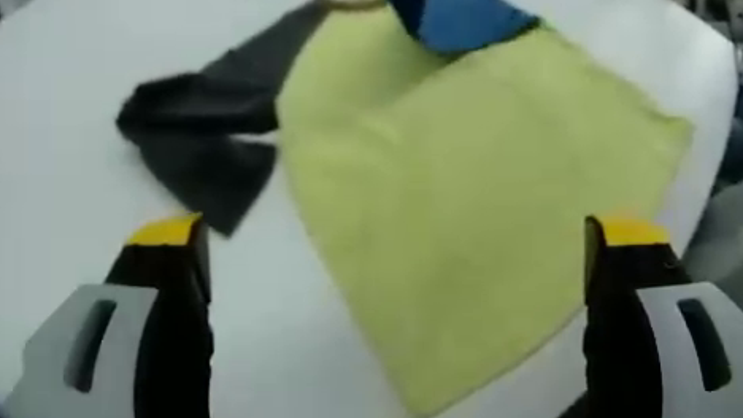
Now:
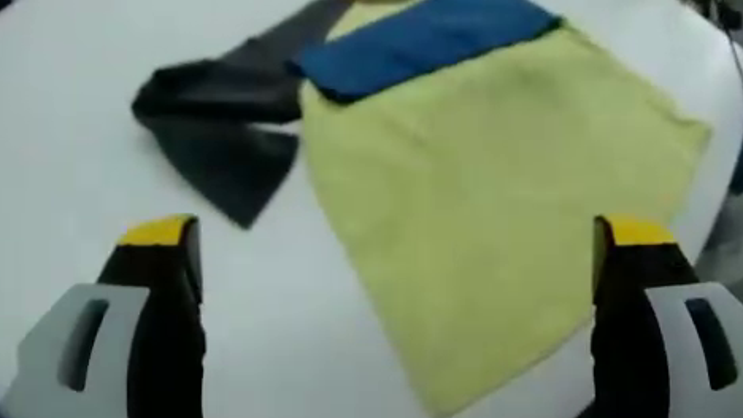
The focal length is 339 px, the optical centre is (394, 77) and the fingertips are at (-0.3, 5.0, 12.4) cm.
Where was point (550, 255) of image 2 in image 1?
[528, 257]
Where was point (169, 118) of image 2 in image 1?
[151, 132]
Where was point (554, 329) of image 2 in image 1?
[535, 331]
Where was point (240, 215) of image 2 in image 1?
[221, 224]
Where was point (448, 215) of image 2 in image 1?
[424, 220]
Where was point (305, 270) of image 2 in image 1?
[285, 277]
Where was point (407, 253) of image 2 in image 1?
[383, 258]
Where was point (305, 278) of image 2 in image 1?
[285, 285]
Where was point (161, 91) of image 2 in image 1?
[143, 105]
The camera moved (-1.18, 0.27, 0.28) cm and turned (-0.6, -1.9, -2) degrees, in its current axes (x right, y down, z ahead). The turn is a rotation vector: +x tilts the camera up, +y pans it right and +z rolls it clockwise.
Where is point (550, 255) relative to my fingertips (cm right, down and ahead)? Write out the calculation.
Match in image 1: (528, 257)
Lens distortion: too large to triangulate
Estimated depth ~ 17.7 cm
Right of the camera ~ 9.9 cm
Down from the camera ~ 11.2 cm
From the fingertips = (right, down, depth) - fingertips = (9.9, 11.2, 17.7) - (-0.3, 5.0, 12.4) = (10.2, 6.2, 5.3) cm
Would the fingertips close on that exact spot? no
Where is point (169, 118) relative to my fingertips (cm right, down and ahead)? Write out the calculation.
Match in image 1: (151, 132)
Lens distortion: too large to triangulate
Estimated depth ~ 22.4 cm
Right of the camera ~ -17.8 cm
Down from the camera ~ 3.2 cm
From the fingertips = (right, down, depth) - fingertips = (-17.8, 3.2, 22.4) - (-0.3, 5.0, 12.4) = (-17.5, -1.8, 10.0) cm
Would the fingertips close on that exact spot? no
